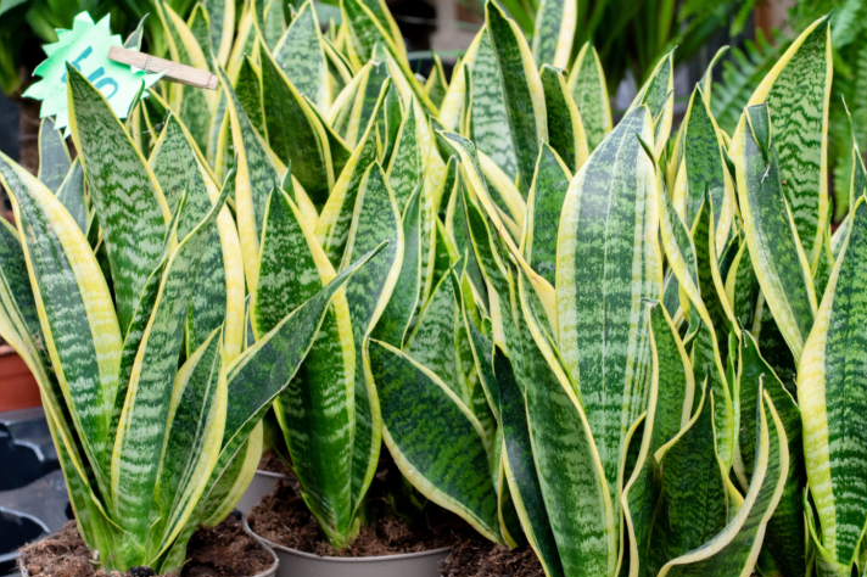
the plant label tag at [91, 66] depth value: 79.2 centimetres
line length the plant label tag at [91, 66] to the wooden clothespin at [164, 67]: 4.1 centimetres
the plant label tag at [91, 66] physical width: 7.5 centimetres
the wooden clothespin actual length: 6.3 centimetres
